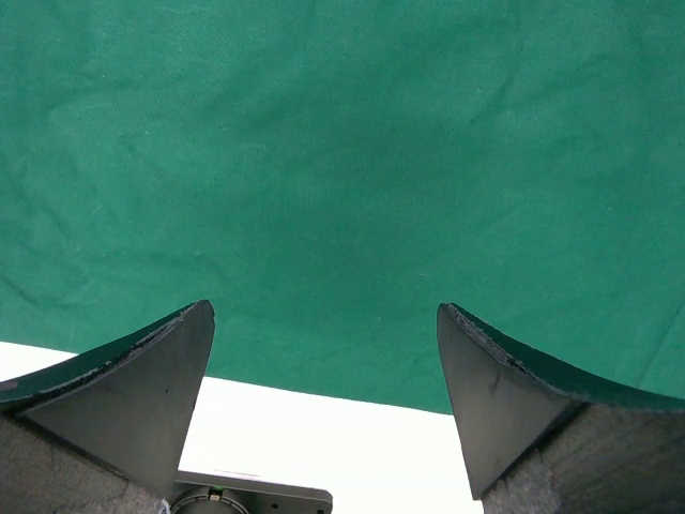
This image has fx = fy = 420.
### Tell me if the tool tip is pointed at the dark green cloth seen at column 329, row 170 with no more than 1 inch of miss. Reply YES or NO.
NO

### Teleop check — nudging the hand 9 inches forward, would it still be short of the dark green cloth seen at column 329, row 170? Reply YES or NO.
NO

